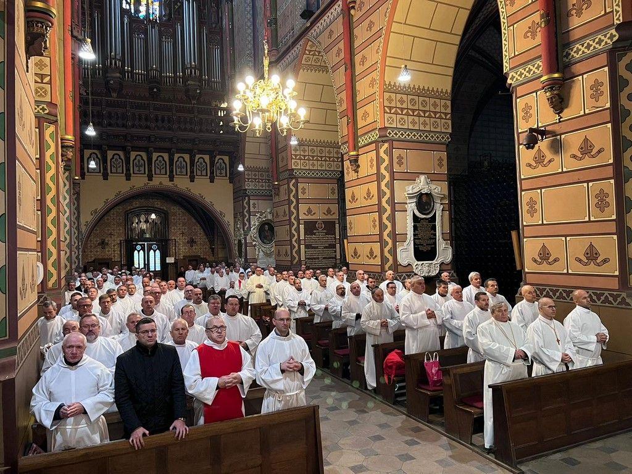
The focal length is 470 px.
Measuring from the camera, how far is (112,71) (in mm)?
20375

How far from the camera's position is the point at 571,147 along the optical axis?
21.5ft

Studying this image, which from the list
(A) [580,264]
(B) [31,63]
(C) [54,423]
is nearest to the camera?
(C) [54,423]

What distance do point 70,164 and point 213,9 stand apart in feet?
47.6

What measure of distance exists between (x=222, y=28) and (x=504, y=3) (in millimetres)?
18894

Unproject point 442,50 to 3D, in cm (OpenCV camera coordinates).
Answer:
(302, -445, 1129)

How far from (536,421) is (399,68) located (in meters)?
8.49

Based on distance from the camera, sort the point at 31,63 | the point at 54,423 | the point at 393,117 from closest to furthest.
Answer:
the point at 54,423, the point at 31,63, the point at 393,117

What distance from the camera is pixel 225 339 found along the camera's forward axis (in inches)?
179

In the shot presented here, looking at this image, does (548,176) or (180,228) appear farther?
(180,228)

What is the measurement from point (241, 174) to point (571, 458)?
743 inches

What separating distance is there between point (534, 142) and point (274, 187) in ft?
38.4

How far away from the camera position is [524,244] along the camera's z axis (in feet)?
24.1

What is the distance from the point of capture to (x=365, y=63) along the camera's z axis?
11.7 m

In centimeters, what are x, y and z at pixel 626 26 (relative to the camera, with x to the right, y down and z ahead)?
(385, -260, 587)

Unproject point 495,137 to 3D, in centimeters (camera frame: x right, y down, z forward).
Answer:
(661, -366, 1739)

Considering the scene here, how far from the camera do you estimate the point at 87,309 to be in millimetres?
6551

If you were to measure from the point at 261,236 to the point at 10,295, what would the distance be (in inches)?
705

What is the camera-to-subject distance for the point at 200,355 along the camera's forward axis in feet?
14.5

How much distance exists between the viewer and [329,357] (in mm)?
8719

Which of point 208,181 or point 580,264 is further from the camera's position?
point 208,181

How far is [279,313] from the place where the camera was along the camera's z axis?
15.9 feet

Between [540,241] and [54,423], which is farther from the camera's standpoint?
[540,241]
